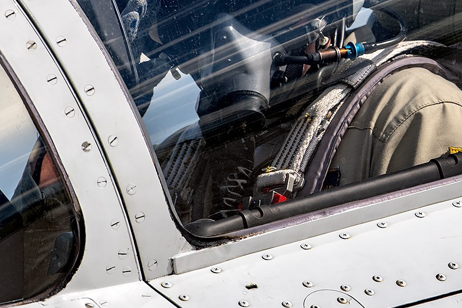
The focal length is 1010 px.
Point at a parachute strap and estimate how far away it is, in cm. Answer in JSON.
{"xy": [327, 121], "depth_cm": 111.0}
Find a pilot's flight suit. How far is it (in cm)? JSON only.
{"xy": [338, 141], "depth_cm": 110.5}
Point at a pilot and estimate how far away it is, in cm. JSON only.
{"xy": [272, 37], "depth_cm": 109.3}
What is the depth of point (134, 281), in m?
0.86
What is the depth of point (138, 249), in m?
0.86
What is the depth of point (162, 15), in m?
1.03
